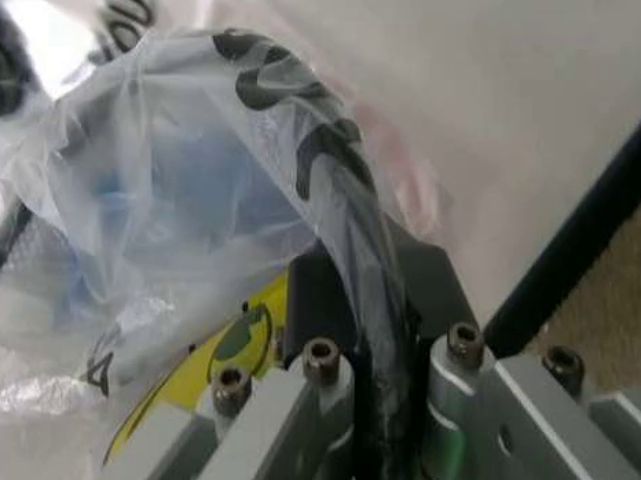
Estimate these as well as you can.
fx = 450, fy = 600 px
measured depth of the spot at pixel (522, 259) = 0.465 m
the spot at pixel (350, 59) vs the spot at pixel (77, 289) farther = the spot at pixel (350, 59)
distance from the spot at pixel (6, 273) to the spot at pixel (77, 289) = 0.032 m
